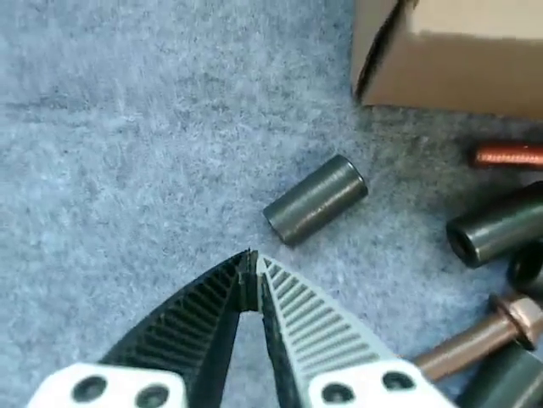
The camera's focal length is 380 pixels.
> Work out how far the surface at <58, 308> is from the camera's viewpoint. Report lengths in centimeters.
About 14.3 centimeters
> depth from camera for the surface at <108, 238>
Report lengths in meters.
About 0.143 meters
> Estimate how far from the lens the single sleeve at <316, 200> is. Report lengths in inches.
About 4.9 inches
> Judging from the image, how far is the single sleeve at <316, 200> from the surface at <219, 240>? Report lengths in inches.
About 1.6 inches
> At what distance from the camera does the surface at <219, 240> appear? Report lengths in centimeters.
About 14.1 centimeters
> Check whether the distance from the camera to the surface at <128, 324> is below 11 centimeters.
Nope
